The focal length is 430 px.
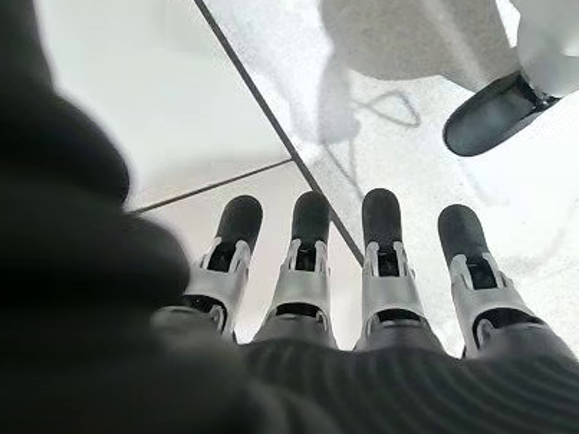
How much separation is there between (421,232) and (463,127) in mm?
145

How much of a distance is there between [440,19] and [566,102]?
18.0cm

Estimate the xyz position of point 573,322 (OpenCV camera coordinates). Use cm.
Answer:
(36.6, 13.6, 53.1)

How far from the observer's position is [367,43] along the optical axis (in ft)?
1.749

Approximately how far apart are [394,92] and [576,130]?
220 mm

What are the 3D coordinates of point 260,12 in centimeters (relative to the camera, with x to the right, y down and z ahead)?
(-3.7, -27.0, 56.0)

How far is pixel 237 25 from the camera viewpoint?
0.571 meters

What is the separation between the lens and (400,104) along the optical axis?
1.760 ft

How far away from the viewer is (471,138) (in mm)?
493

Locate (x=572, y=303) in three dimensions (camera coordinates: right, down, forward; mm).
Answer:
(362, 111, 527)

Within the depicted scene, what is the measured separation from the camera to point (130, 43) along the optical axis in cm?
35.7

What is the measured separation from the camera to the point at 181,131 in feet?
1.174

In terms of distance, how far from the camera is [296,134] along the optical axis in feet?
1.898

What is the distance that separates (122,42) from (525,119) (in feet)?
1.377

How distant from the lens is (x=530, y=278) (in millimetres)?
535

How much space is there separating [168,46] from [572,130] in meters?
0.462

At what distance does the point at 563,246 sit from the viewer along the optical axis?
51.7 cm

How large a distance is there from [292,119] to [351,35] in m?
0.131
